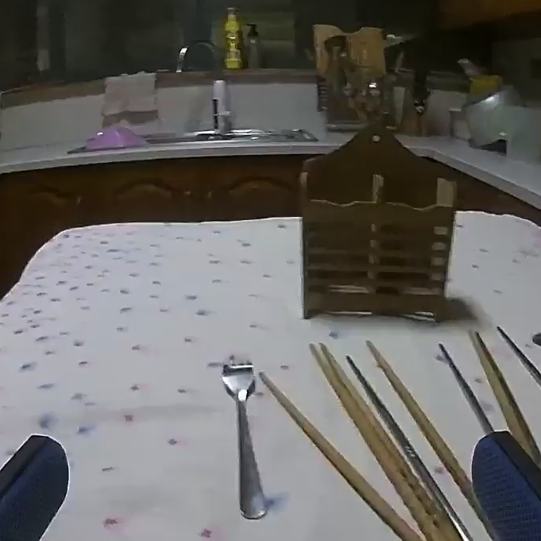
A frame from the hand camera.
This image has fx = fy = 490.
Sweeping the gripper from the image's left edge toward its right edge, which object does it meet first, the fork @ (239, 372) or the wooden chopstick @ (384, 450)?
The fork.

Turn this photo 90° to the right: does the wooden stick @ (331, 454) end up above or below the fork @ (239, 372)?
Below.

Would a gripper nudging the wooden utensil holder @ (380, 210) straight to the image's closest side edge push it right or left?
Right.

